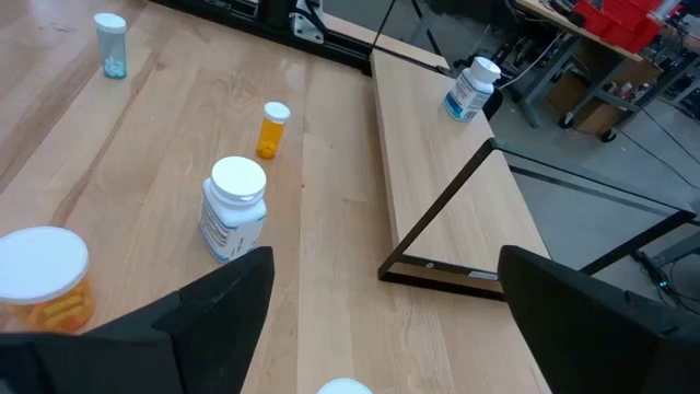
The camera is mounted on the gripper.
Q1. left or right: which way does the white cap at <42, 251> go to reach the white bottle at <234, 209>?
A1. right

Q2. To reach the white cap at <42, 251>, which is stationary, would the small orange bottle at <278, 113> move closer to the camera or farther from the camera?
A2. closer

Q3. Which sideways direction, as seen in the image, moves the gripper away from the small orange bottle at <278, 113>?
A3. right

